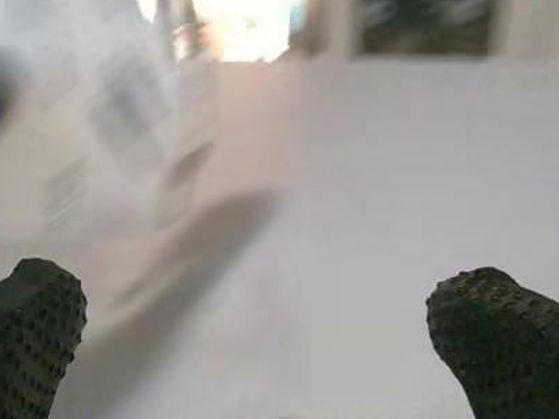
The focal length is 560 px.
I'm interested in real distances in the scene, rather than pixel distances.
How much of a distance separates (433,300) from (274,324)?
12.1cm

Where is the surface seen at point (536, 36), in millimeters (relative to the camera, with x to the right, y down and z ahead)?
(387, -263, 894)

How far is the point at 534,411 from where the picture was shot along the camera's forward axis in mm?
76

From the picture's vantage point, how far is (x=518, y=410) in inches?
3.15

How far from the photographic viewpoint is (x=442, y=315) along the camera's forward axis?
0.10 m

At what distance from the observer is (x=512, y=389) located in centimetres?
8.2

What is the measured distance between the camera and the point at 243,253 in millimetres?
264

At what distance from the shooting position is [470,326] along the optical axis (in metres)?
0.09

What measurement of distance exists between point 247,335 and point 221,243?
0.07 meters

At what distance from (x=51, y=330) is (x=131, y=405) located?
0.11 metres

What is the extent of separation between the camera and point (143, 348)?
0.684 feet

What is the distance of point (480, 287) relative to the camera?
9.6cm

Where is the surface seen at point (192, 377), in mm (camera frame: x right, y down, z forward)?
(-32, 61, 195)

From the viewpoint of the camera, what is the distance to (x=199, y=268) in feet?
0.83

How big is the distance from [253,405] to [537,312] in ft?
0.41

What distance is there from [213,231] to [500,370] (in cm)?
20.5

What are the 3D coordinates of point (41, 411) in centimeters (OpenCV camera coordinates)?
(-3.6, 3.1, 7.8)
